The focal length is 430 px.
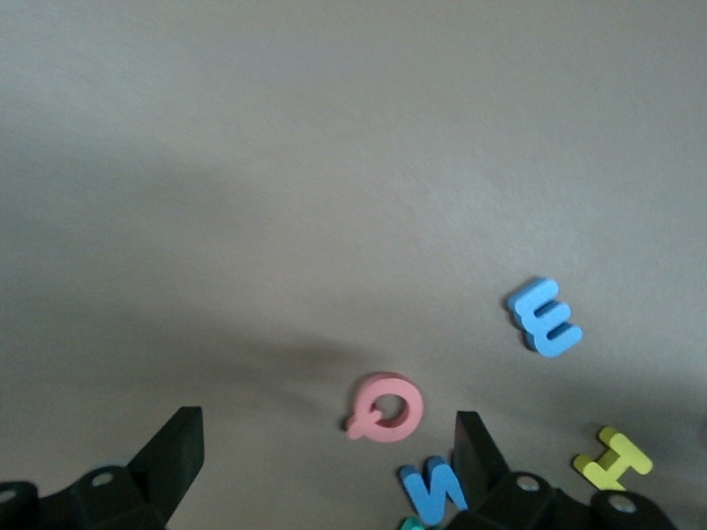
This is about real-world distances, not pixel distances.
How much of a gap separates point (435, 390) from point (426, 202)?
3.63 inches

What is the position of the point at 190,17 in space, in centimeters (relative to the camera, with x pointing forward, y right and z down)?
(17.3, -6.8, -10.3)

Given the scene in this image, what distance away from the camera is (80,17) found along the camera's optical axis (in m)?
0.17

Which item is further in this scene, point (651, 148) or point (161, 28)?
point (651, 148)

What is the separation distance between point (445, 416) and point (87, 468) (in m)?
0.17

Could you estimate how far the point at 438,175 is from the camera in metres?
0.20

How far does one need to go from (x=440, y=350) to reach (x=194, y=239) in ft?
0.41

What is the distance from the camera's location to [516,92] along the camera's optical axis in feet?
0.64

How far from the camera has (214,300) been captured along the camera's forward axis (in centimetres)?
19.1

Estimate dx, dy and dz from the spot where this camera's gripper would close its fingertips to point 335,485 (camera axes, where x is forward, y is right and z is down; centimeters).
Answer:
(4.8, 0.0, 4.5)

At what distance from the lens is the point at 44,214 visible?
0.18 m

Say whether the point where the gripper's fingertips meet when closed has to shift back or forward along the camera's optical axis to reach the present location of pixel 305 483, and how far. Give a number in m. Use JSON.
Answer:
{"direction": "forward", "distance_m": 0.046}

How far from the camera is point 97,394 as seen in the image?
190mm

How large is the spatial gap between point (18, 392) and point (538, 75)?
0.27 metres

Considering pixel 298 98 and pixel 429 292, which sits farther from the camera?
pixel 429 292

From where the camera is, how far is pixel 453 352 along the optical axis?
0.690 feet

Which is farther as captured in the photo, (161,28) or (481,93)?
(481,93)

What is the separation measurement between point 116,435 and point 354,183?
0.517ft

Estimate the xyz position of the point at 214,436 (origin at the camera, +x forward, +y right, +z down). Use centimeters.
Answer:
(20.0, -6.7, 7.9)

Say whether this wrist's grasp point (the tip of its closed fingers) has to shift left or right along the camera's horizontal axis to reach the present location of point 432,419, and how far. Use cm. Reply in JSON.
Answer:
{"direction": "right", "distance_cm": 4.8}

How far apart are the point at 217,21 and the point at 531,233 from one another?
168 millimetres

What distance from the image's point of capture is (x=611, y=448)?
0.728 feet

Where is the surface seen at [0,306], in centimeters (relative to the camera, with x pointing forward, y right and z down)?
(17.9, -15.1, 1.6)

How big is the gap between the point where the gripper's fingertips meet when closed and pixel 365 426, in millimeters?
45

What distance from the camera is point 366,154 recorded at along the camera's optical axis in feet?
0.62
